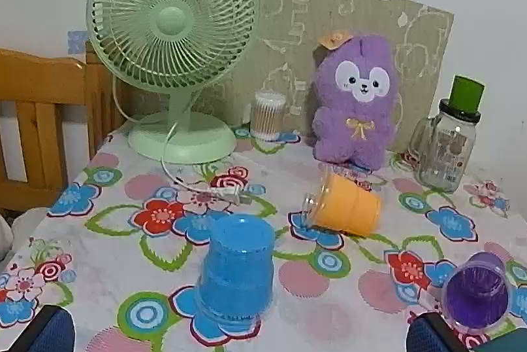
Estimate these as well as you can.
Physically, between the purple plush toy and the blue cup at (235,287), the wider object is the purple plush toy.
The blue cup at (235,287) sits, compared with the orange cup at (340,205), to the left in the photo.
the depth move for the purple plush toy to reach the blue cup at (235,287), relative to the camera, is closer
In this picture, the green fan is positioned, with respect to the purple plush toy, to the left.
